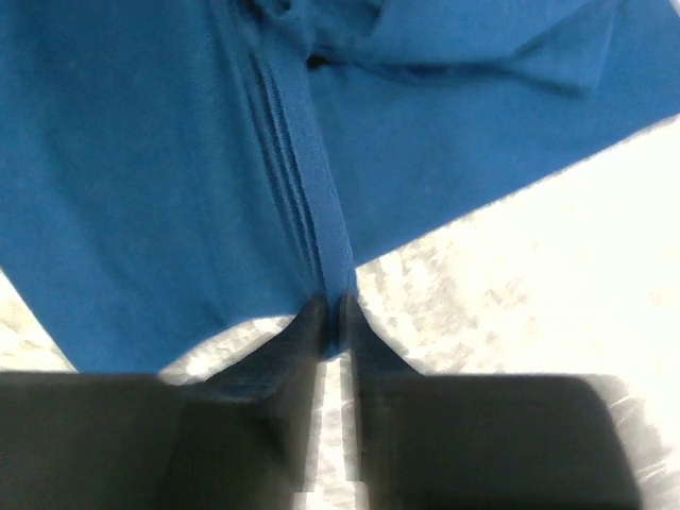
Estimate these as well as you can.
point (x=563, y=26) distance from point (x=493, y=155) (mm):
75
farther of point (x=431, y=339) and point (x=74, y=43):
point (x=431, y=339)
greater camera distance (point (x=426, y=116), point (x=435, y=310)):
point (x=435, y=310)
Euclidean distance point (x=606, y=385) to point (x=435, y=310) (mm):
191
point (x=431, y=339) / point (x=426, y=116) distance (mm):
142
